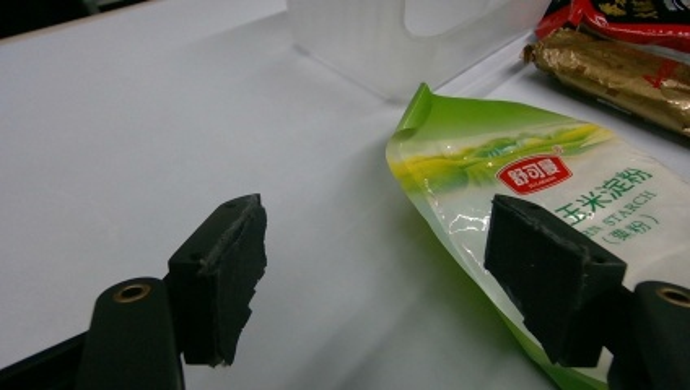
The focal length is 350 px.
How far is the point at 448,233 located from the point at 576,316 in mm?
85

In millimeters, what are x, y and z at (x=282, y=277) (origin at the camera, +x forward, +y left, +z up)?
(162, 28, -38)

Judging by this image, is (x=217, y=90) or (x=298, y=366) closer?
(x=298, y=366)

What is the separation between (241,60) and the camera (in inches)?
11.19

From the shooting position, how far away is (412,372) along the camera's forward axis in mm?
136

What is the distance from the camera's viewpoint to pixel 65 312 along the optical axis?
148 mm

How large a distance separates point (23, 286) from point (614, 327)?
214mm

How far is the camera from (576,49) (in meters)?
0.260

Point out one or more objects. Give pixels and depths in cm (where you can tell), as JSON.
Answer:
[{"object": "gold packet", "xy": [611, 73], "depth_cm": 24.1}, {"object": "clear plastic bin", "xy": [407, 41]}]

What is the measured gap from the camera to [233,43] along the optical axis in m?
0.304

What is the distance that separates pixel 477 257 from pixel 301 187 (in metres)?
0.099

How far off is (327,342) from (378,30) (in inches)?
7.09

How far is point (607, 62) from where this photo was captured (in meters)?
0.248

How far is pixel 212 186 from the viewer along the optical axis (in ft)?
0.643

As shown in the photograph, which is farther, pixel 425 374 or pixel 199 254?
pixel 425 374

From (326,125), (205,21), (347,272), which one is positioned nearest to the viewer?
(347,272)

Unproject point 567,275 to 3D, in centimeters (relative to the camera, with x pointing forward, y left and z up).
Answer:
(7.1, -4.6, -1.7)

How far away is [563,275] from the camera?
0.237 feet
